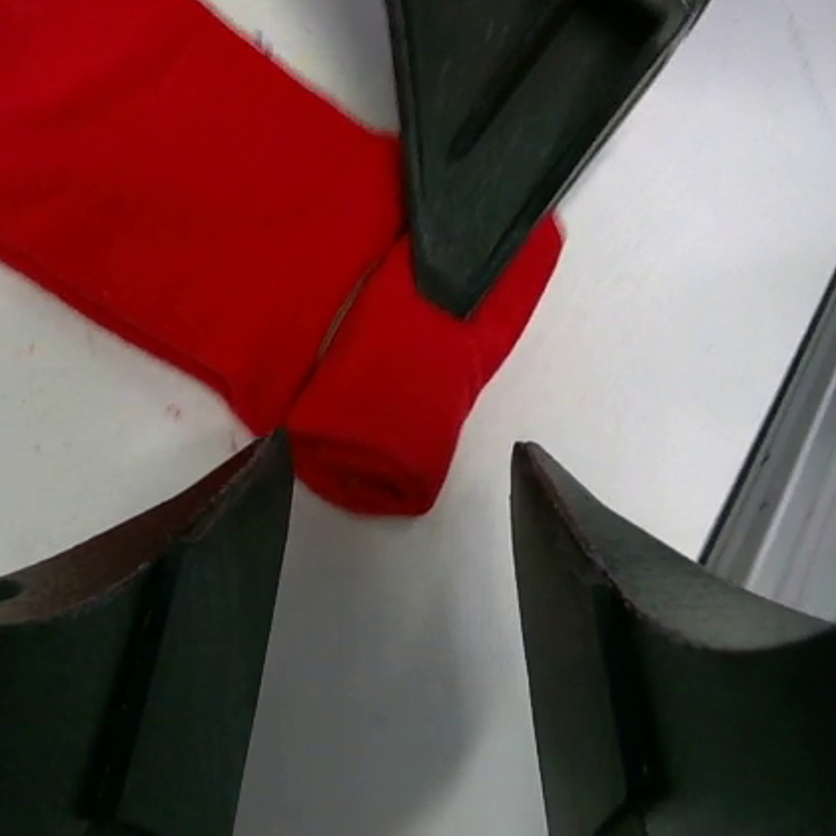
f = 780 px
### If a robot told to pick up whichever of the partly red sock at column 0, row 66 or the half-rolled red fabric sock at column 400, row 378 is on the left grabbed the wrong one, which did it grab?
the half-rolled red fabric sock

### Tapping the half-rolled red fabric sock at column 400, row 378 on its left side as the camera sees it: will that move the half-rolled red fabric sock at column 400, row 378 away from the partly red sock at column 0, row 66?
yes

